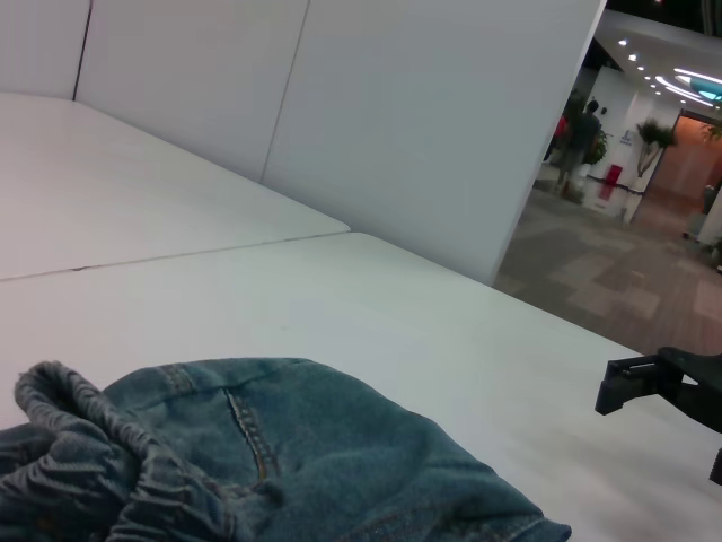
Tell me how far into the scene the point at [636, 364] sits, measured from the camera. 485mm
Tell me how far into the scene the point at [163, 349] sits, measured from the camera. 462mm
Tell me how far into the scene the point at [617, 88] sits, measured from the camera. 5117mm
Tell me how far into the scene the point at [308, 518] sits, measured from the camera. 303mm
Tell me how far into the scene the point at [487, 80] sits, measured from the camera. 873mm
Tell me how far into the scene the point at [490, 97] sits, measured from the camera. 874mm
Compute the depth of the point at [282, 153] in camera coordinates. 1039mm
